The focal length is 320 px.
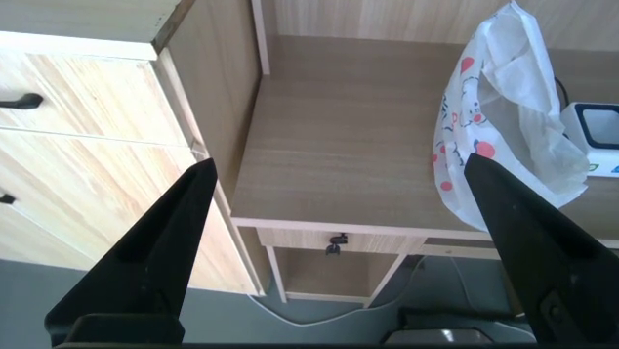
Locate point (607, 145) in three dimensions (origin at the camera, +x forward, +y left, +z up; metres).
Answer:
(0.517, -0.468, 0.046)

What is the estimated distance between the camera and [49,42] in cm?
31.0

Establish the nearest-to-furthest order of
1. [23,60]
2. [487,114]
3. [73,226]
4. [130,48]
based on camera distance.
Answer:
1. [130,48]
2. [23,60]
3. [487,114]
4. [73,226]

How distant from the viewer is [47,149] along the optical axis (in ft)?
1.53

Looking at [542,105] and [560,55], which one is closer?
[542,105]

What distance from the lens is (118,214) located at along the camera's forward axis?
62.1 cm

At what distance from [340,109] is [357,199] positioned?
0.20 m

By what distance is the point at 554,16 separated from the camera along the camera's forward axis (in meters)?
0.69

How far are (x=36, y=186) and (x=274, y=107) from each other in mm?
441

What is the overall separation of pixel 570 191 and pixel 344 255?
736mm

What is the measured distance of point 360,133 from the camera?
0.59 meters

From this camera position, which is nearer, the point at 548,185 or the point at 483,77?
the point at 548,185

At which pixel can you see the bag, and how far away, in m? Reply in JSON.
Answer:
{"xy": [505, 116], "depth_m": 0.607}

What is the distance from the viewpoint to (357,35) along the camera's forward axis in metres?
0.75

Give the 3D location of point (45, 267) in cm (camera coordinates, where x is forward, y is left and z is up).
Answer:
(116.5, 95.5, -33.5)

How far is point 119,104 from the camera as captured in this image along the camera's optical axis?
370mm

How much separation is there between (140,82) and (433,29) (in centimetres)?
63.6

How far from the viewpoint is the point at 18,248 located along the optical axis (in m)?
0.95
